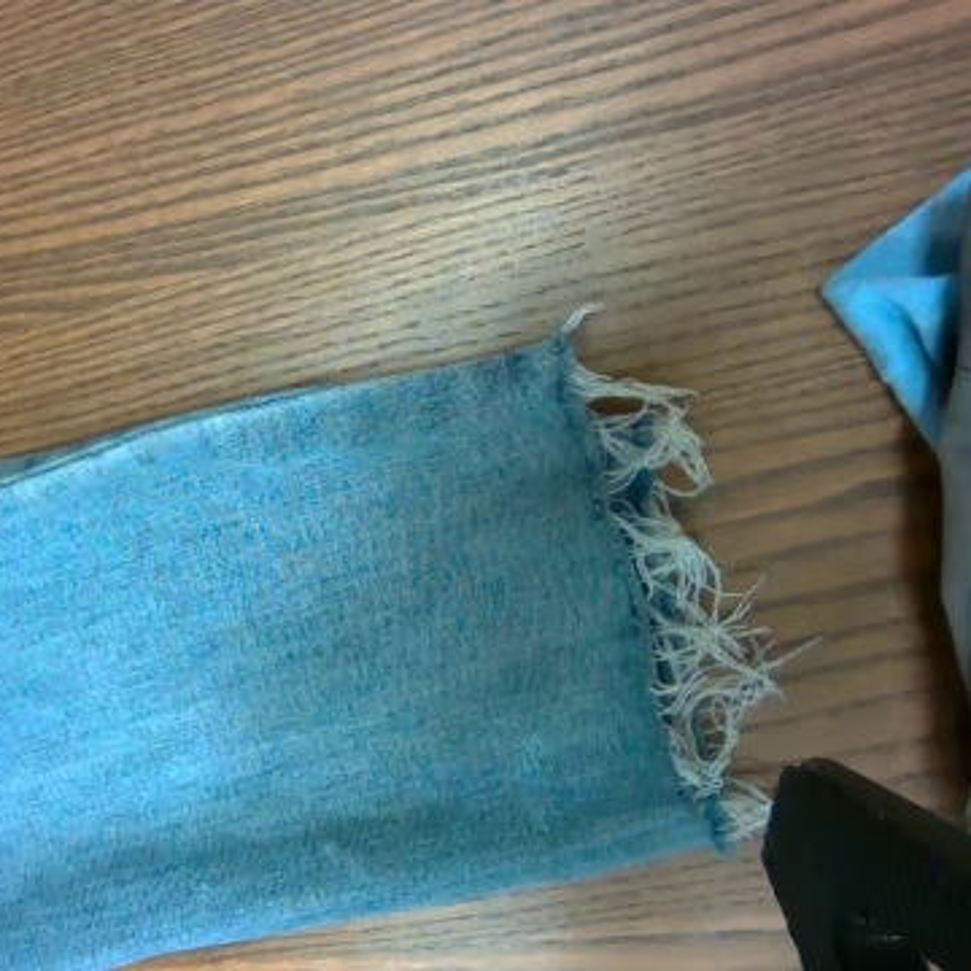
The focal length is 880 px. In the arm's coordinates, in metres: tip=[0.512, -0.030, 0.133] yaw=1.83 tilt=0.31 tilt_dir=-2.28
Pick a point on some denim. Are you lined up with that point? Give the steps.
Denim: at (252, 632)
Spot straight below the gripper: (458, 526)
Error right in the picture ≈ -0.056 m
Error up in the picture ≈ -0.033 m
Picture right, in the arm's axes = (cos(yaw), sin(yaw)) = (cos(1.83), sin(1.83)) = (-0.256, 0.967)
Picture up, in the arm's axes = (-sin(yaw), cos(yaw)) = (-0.967, -0.256)
Move = error right × picture right + error up × picture up = -0.056 × (-0.256, 0.967) + (-0.033) × (-0.967, -0.256) = (0.046, -0.046) m
Target = tip + move = (0.512, -0.030) + (0.046, -0.046) = (0.558, -0.076) m
Distance to move = √(0.046² + (-0.046)²) = 0.065 m
Lined up (within 0.02 m)? 0.065 ≥ 0.02, so no
